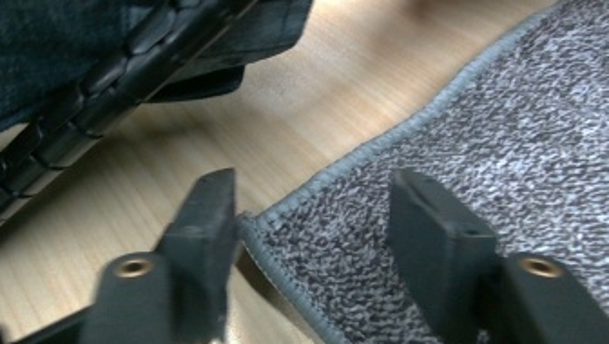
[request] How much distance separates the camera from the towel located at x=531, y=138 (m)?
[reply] The distance between the lens and the towel located at x=531, y=138 is 0.136 metres.
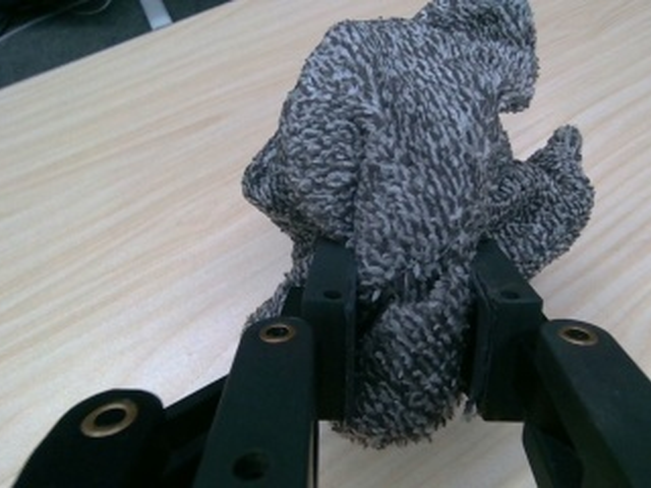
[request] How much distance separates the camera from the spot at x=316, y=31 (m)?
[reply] The distance between the lens and the spot at x=316, y=31 is 0.300 metres.
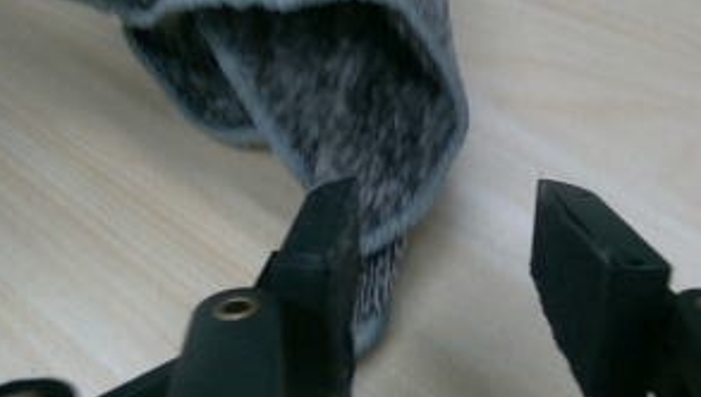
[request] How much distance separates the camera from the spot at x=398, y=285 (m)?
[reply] The distance between the lens and the spot at x=398, y=285 is 0.148 metres.
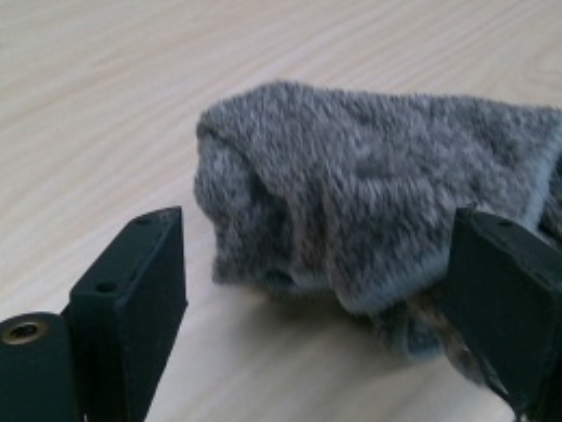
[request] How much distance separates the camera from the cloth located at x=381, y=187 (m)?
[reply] The distance between the lens and the cloth located at x=381, y=187 is 0.146 metres.
